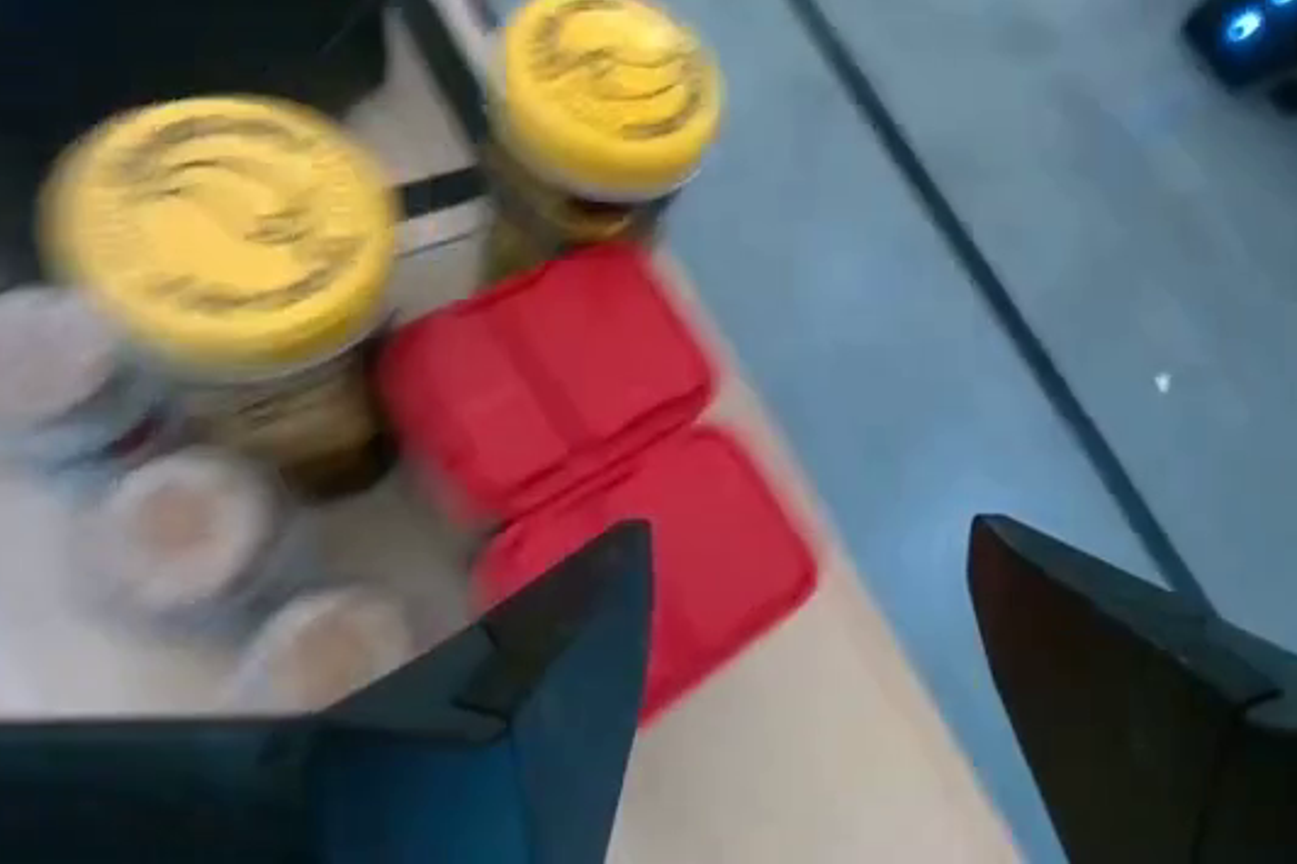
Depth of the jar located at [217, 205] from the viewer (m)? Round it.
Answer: 0.13 metres
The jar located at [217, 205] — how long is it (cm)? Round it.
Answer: 7 centimetres
